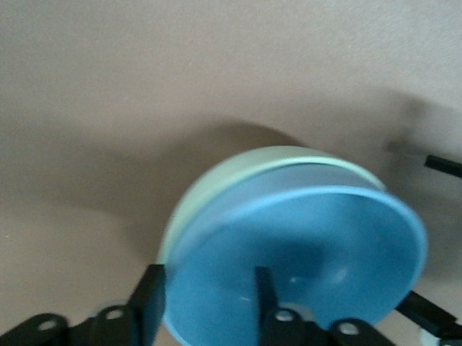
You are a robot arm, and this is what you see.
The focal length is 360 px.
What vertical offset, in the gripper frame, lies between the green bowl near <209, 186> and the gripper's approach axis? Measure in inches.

A correction of 2.0 in up.

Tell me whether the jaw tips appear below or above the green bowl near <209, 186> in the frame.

In the frame, the jaw tips are below the green bowl near <209, 186>.

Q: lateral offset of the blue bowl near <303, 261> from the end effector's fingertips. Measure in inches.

Roughly 2.1 in right.

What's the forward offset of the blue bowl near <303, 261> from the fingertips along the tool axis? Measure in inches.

2.1 in along the approach axis.

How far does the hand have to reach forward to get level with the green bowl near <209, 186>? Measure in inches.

About 0.4 in along the axis.

